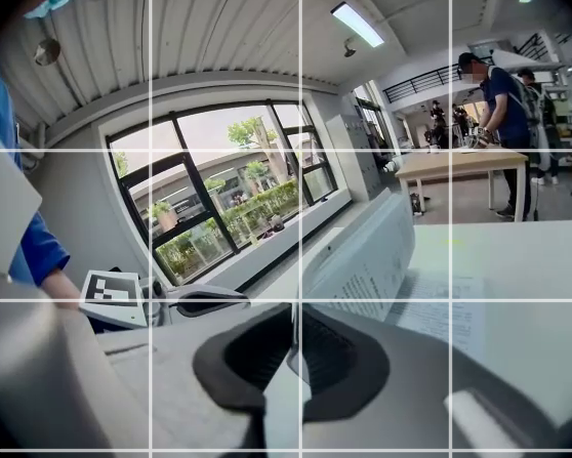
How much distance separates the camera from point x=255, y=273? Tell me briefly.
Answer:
About 2.11 m from the camera.
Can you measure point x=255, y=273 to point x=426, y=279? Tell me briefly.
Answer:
2.08 m or so.
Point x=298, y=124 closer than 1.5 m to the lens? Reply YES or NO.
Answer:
NO
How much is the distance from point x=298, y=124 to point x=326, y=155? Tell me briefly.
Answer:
Estimated: 0.92 m.
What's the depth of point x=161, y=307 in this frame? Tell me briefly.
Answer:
0.15 m from the camera.
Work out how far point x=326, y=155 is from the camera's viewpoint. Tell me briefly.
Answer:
About 3.21 m.
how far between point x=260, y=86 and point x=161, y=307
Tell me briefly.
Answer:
Roughly 3.13 m in a straight line.
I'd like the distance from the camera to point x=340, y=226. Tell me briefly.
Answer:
2.54 m, roughly.
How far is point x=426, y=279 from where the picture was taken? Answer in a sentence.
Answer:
The camera is 0.21 m from point x=426, y=279.
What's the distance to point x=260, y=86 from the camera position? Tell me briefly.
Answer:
About 2.03 m.
